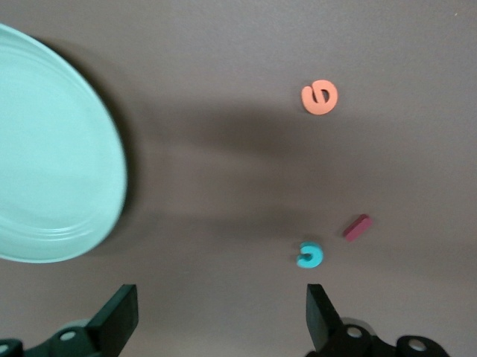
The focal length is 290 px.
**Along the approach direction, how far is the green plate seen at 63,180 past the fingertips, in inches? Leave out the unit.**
4

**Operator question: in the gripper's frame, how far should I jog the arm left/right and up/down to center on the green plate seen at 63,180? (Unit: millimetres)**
147 to the left; 55 up

